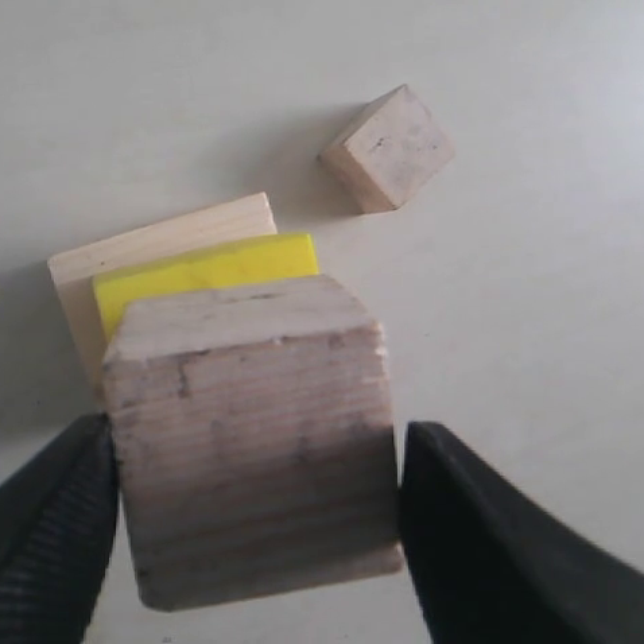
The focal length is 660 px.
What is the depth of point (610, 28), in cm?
35.5
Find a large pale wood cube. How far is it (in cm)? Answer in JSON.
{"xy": [249, 404], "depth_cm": 11.2}
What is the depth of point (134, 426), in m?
0.112
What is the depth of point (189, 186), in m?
0.310
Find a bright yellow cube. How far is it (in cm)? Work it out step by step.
Pixel: (252, 260)
Opposite edges: (98, 309), (312, 241)
Apparent size = √((312 - 98)² + (309 - 241)²) = 225 px
True size ≈ 6.0 cm
Depth = focal length × true size / apparent size = 660 × 6.0 / 225 = 17.6 cm
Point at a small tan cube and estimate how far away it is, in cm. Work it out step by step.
Pixel: (392, 148)
Opposite edges: (348, 188), (430, 116)
Apparent size = √((430 - 348)² + (188 - 116)²) = 109 px
True size ≈ 4.8 cm
Depth = focal length × true size / apparent size = 660 × 4.8 / 109 = 29.1 cm
